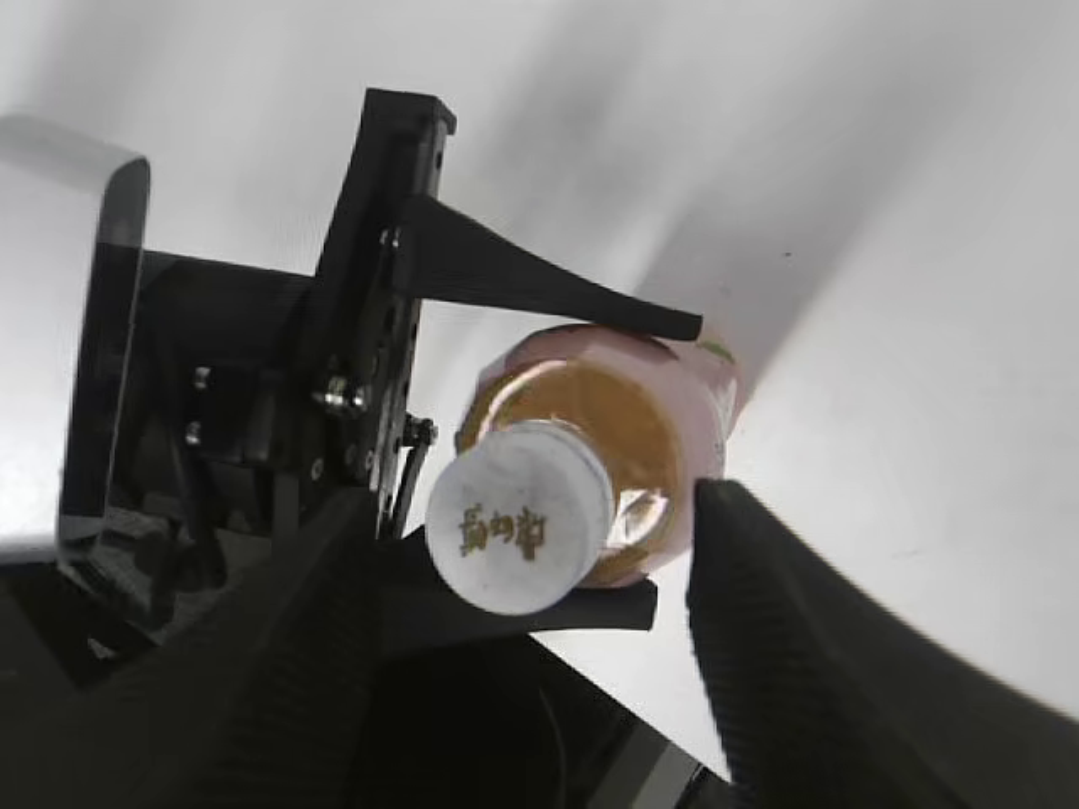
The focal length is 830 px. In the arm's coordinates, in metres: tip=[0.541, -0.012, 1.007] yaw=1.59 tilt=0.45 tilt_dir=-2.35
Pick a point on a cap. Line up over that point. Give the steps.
Cap: at (518, 535)
Spot straight below the gripper: (561, 521)
Gap right in the image: about -0.007 m
Gap up in the image: about -0.003 m
Image right, in the arm's axes = (cos(yaw), sin(yaw)) = (cos(1.59), sin(1.59)) = (-0.019, 1.000)
Image up, in the arm's axes = (-sin(yaw), cos(yaw)) = (-1.000, -0.019)
Move = gap right * image right + gap up * image up = -0.007 * (-0.019, 1.000) + (-0.003) * (-1.000, -0.019) = (0.003, -0.007) m
Target = tip + move = (0.541, -0.012) + (0.003, -0.007) = (0.544, -0.019) m
Distance to move = sqrt(0.003^2 + (-0.007)^2) = 0.008 m
Lined up before the move (within 0.02 m)? 0.008 < 0.02, so yes
